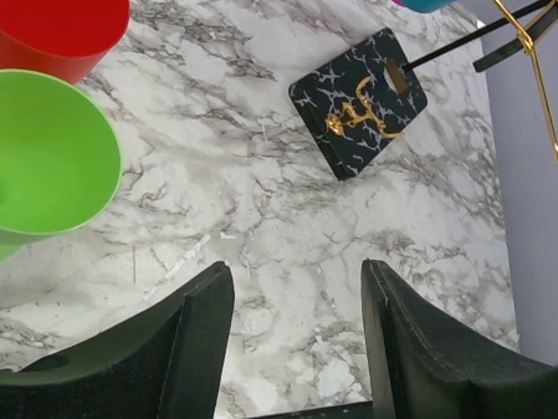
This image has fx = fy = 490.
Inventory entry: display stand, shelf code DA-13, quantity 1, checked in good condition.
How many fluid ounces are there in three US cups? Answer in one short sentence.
Three US cups equal 24 US fluid ounces.

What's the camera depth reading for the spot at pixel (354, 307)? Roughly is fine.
Around 23 in.

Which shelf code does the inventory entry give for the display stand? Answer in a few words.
Shelf code DA-13

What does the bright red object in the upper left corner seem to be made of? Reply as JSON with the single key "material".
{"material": "plastic"}

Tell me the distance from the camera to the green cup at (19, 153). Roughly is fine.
12 in.

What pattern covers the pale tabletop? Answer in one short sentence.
It has a marble pattern with grey veins on white.

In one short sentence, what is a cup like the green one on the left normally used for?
It is normally used for holding drinks.

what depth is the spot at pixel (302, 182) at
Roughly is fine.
It's roughly 23 in from the lens.

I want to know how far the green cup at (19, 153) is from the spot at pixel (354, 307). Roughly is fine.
Best guess: 16 in.

